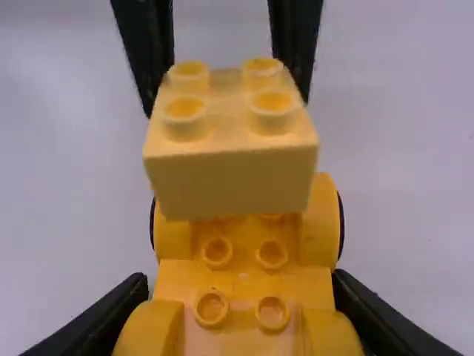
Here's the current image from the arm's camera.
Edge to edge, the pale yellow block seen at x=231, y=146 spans 0.033 m.
